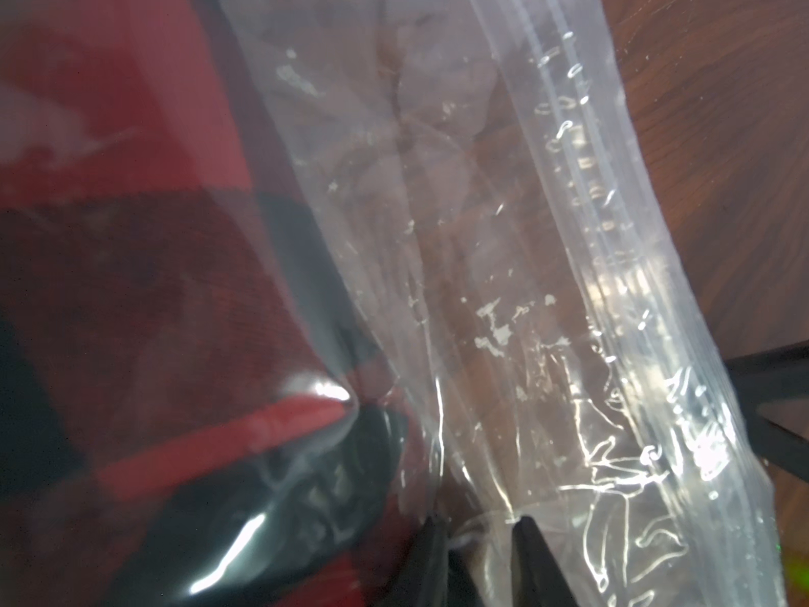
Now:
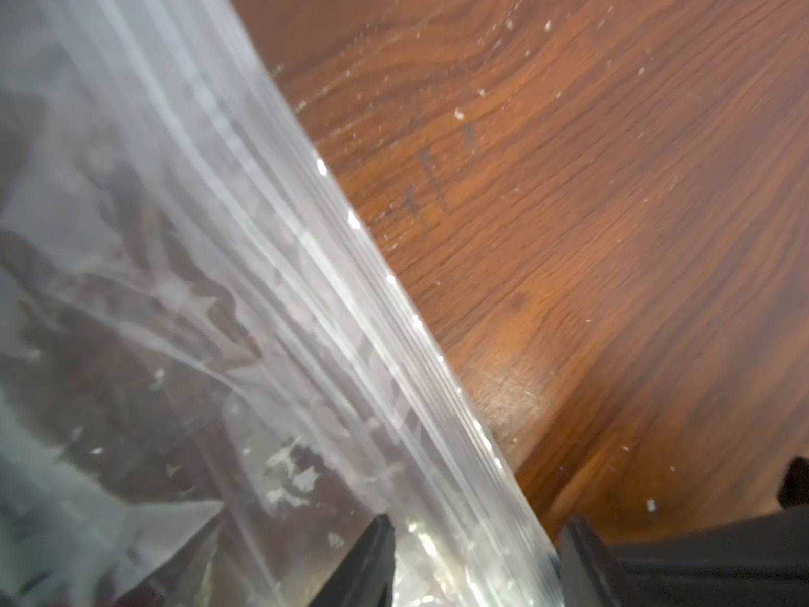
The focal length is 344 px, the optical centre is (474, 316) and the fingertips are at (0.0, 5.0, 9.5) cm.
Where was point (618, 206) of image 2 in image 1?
[696, 181]
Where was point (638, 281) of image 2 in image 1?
[714, 237]
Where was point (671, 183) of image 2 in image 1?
[726, 175]
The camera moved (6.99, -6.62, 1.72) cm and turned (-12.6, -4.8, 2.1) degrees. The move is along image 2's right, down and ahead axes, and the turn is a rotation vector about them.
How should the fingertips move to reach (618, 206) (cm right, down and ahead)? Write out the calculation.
Same point in image 1: (696, 181)
Lens distortion: small
Without the rotation = (696, 181) rotated by (12.6, 4.8, -2.1) degrees = (765, 60)
Disparity in x = 765 - 618 = 147 px
Pixels from centre = 765 - 474 = 291 px
Depth = (focal length * move right - pixels from centre * move ahead) / disparity = (344 * 6.99 - 291 * 1.72) / 147 = (2404.56 - 500.52) / 147 = 1904.04 / 147 = 13.0 cm
Right of the camera: about 5.4 cm
Down from the camera: about -3.9 cm
Offset = (right, down, depth) - fingertips = (5.4, -3.9, 13.0) - (0.0, 5.0, 9.5) = (5.4, -8.9, 3.5) cm
Is that point where the fingertips would close? no
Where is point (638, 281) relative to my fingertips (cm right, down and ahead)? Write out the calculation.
Same point in image 1: (714, 237)
Lens distortion: small
Without the rotation = (714, 237) rotated by (12.6, 4.8, -2.1) degrees = (779, 132)
Disparity in y = 132 - 281 = -149 px
Pixels from centre = 132 - 316 = -184 px
Depth = (focal length * move down - pixels from centre * move ahead) / disparity = (344 * (-6.62) - (-184) * 1.72) / (-149) = (-2277.28 - (-316.48)) / (-149) = -1960.8 / (-149) = 13.2 cm
Right of the camera = (x - centre x) * depth / focal length = (638 - 474) * 13.2 / 344 = 6.3 cm
Down from the camera = (y - centre y) * depth / focal length = (281 - 316) * 13.2 / 344 = -1.3 cm
Offset = (right, down, depth) - fingertips = (6.3, -1.3, 13.2) - (0.0, 5.0, 9.5) = (6.3, -6.3, 3.7) cm
Is that point where the fingertips would close? no
